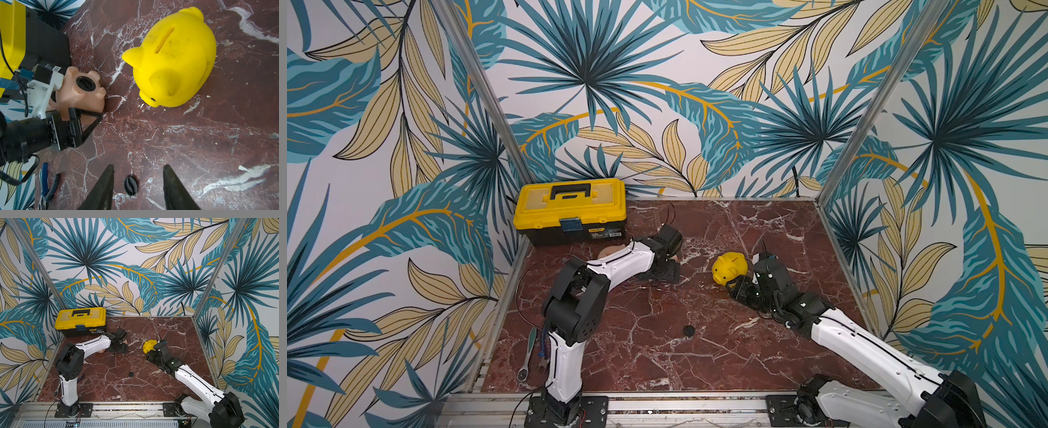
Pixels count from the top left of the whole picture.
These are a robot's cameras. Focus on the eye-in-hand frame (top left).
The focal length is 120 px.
**Question:** Tell me the distance between the camera and the point at 59,182.
**Answer:** 41.7 cm

**Question:** Checking: how far is the pink piggy bank at pixel 81,94 from my camera right now?
**Answer:** 24.5 cm

**Question:** Find the depth of the point at 29,192.
**Answer:** 56.0 cm

**Question:** Find the depth of the yellow piggy bank at pixel 172,59.
**Answer:** 12.7 cm

**Question:** Say which is more distant from the camera: the point at 190,182 or the point at 73,200.
**Answer:** the point at 73,200

